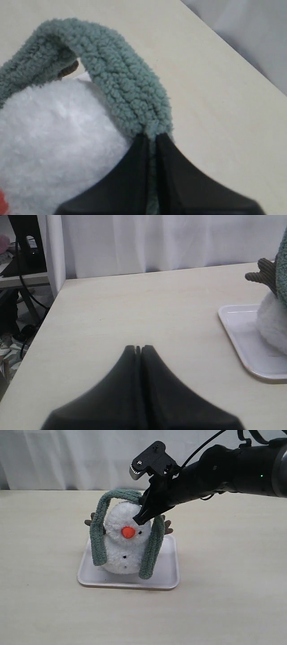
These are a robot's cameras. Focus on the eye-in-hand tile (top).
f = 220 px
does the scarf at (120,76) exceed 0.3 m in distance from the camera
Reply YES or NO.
NO
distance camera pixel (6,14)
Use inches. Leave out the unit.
14
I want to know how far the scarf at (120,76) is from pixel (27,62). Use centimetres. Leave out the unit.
6
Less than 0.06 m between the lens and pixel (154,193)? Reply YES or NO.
NO
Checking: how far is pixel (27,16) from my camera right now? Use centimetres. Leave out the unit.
37
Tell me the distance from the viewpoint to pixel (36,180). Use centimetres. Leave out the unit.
11
